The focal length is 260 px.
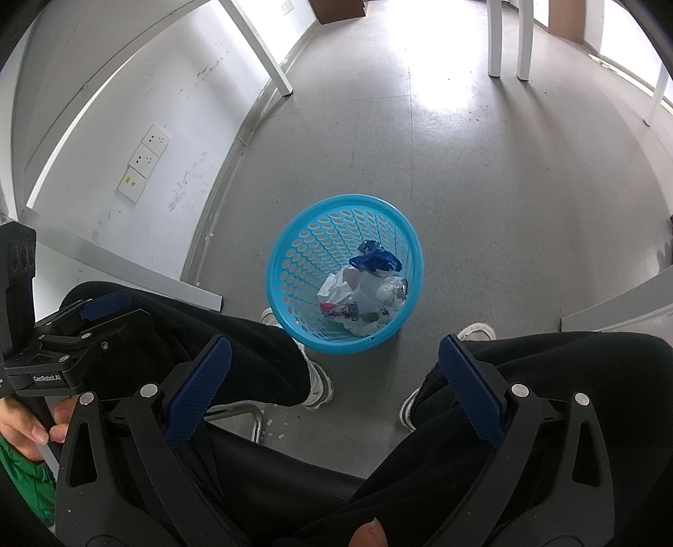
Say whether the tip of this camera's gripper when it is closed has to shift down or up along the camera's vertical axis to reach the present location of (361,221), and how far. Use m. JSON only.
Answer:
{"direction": "up", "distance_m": 0.125}

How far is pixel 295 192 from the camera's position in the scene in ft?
2.70

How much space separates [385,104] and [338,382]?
970mm

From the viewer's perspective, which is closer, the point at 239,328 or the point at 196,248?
the point at 239,328

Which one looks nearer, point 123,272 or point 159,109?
point 123,272

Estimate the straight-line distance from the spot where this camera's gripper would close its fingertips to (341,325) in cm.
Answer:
47.9

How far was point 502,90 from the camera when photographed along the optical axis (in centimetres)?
70.9

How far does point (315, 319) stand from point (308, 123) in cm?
81.5

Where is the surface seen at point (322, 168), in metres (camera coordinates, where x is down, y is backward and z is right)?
(-0.328, -0.821, -0.040)

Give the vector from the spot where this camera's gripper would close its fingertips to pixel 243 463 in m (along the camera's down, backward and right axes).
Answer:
(0.158, -0.060, -0.091)

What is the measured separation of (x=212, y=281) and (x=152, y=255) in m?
0.23

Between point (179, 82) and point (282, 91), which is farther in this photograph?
point (282, 91)

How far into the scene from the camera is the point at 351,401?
0.55 m

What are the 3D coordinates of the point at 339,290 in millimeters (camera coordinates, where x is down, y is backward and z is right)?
(53, -581, 10)

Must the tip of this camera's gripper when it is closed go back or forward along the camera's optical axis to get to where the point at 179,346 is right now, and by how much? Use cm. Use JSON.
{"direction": "forward", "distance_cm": 11.7}

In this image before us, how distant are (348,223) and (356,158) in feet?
1.29

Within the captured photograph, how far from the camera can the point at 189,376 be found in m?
0.07

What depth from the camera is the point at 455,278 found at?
0.57 meters

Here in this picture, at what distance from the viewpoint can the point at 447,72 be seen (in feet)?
2.72

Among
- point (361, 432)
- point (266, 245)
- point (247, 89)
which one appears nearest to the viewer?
point (361, 432)

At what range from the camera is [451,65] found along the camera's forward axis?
2.745 feet

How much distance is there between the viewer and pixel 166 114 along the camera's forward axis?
612mm

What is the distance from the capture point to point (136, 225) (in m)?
0.59

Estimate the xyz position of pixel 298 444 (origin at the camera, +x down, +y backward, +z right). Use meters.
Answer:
(0.455, -0.546, -0.092)

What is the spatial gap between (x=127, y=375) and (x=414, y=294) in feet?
1.22

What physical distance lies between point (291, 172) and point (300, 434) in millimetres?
823

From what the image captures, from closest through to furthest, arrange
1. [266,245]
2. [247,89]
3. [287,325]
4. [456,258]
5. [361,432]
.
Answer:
1. [287,325]
2. [361,432]
3. [456,258]
4. [266,245]
5. [247,89]
